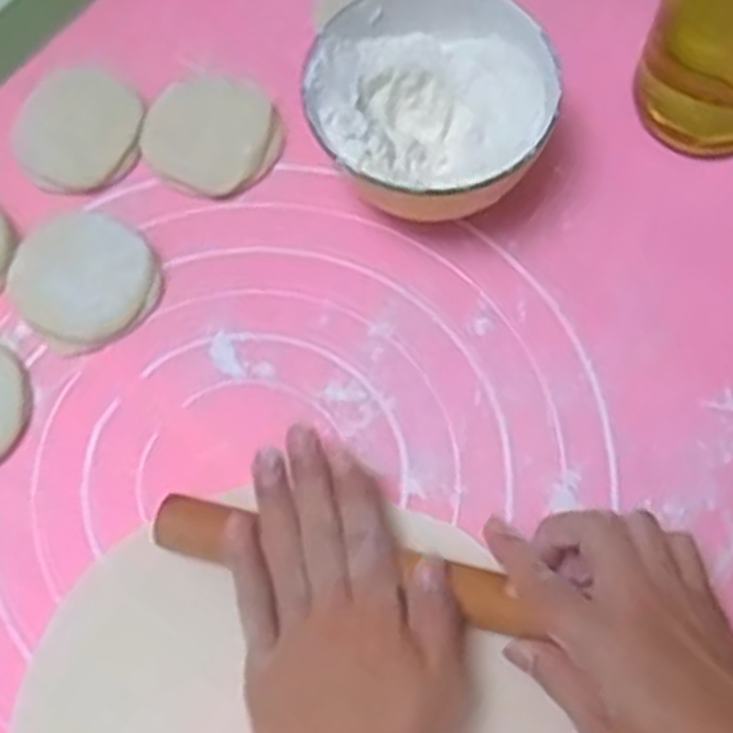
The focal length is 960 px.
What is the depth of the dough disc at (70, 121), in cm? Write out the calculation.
Endpoints: (13, 129), (140, 129)
Real span ~ 6.7 cm
Span in the image = 140 - 13 = 127 px
Depth = focal length * real span / span in the image = 960 * 6.7 / 127 = 50.6 cm
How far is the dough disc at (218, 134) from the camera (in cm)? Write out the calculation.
Endpoints: (139, 140), (281, 141)
Real span ~ 7.4 cm
Span in the image = sqrt((281 - 139)**2 + (141 - 140)**2) = 142 px
Depth = focal length * real span / span in the image = 960 * 7.4 / 142 = 50.0 cm
